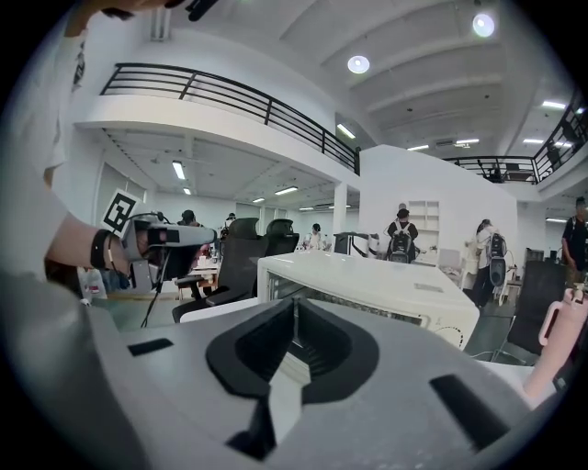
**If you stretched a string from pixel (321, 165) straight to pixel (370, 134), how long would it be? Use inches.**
128.8

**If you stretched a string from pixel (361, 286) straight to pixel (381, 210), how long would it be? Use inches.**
149.1

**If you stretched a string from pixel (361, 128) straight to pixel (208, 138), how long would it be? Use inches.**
189.2

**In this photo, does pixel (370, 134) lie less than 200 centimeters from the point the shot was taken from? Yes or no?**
No.

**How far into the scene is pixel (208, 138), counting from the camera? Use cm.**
170.7

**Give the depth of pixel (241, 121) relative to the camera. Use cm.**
179.1

